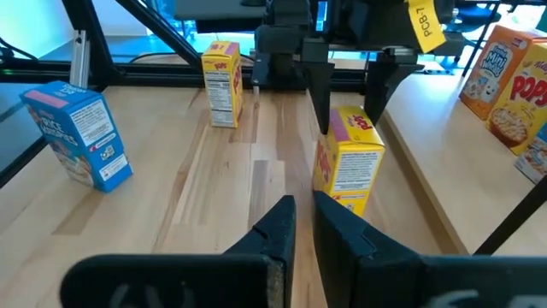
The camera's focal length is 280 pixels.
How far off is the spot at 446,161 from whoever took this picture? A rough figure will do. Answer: About 35 centimetres
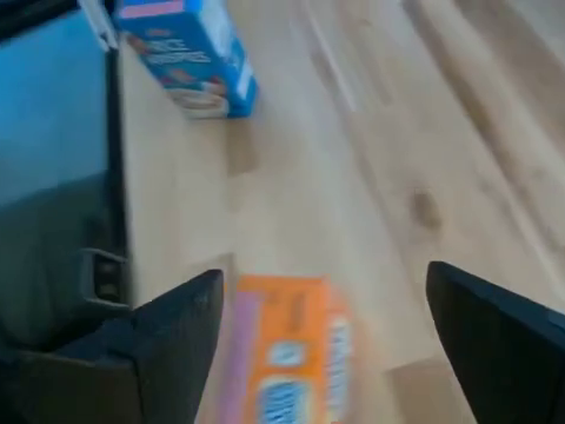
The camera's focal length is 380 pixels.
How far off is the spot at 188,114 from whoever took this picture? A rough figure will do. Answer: About 39 centimetres
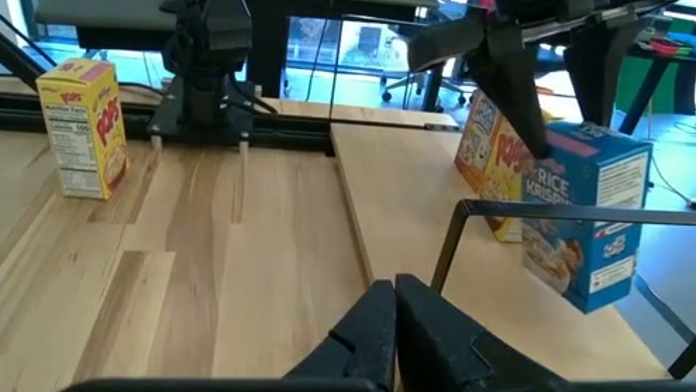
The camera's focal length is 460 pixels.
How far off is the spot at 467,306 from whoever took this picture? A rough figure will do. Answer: About 34 centimetres
